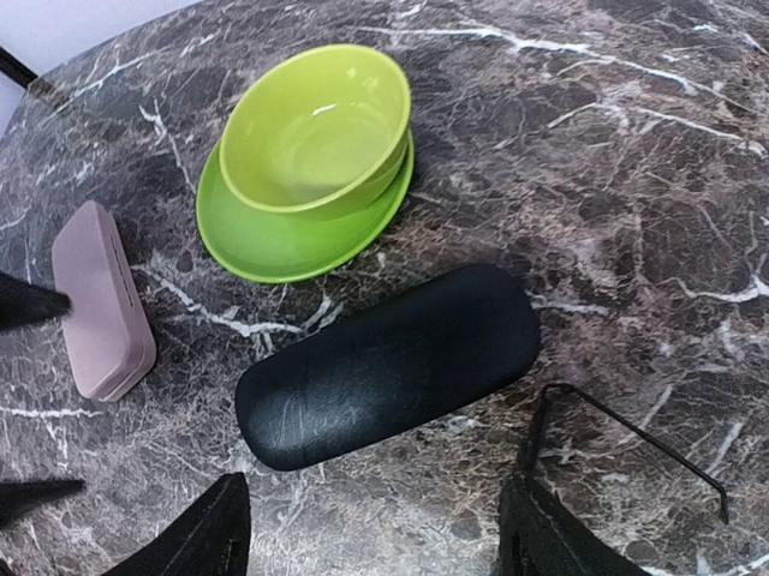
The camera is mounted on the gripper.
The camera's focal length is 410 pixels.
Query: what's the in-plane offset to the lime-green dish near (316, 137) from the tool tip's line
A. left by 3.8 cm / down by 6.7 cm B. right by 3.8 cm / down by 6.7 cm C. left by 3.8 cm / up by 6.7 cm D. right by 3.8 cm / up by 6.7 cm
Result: C.
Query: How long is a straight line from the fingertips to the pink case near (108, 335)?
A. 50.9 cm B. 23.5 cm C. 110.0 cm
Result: B.
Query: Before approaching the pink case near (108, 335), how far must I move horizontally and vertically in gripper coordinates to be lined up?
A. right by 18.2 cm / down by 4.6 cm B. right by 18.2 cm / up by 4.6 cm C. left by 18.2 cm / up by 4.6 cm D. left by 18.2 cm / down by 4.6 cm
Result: D.
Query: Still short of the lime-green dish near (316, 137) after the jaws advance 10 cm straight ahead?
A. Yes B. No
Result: A.
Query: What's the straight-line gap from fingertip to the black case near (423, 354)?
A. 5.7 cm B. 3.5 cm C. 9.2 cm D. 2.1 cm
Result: C.
